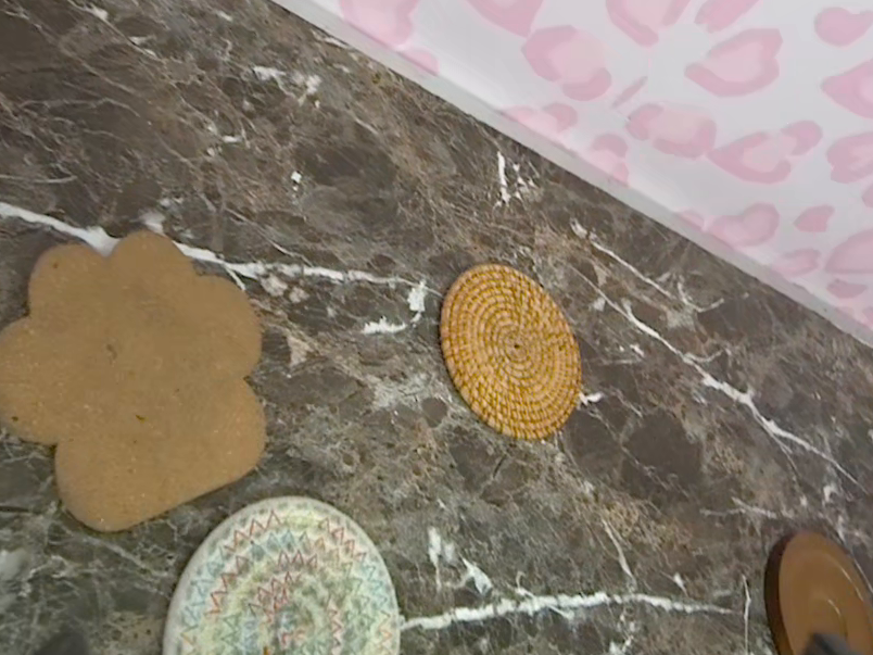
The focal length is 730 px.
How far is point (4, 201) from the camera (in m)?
0.331
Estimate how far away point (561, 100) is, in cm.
56.7
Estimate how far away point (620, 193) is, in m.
0.589
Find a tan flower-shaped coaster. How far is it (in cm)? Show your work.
Pixel: (136, 347)
Opposite edges: (73, 245), (185, 501)
Size in the image = √((185 − 73)² + (501 − 245)²) = 279 px
Physical size ≈ 11.9 cm
Distance = focal length × physical size / size in the image = 730 × 11.9 / 279 = 31.1 cm
